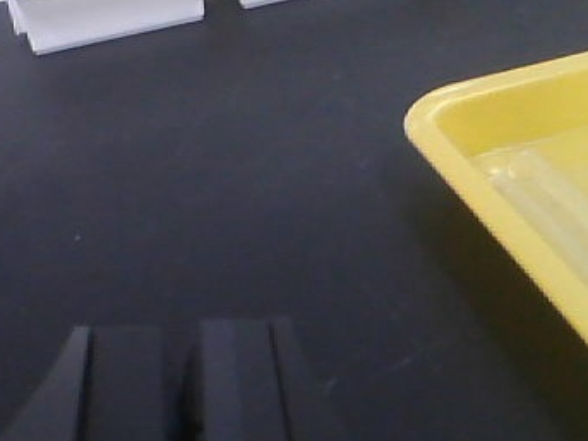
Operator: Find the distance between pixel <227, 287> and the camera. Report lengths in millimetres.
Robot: 369 millimetres
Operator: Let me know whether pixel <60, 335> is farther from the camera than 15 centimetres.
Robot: Yes
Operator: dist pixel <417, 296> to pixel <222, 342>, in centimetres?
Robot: 25.4 centimetres
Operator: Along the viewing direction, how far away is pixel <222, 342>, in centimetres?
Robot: 10.6 centimetres
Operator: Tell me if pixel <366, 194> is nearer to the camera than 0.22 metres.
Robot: No
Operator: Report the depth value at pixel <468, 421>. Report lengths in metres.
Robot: 0.302 metres
